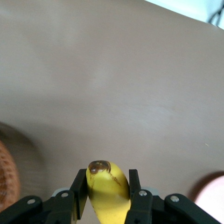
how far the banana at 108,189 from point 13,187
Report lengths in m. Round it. 0.25
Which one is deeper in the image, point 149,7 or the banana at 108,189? point 149,7
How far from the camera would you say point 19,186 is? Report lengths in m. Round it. 0.37
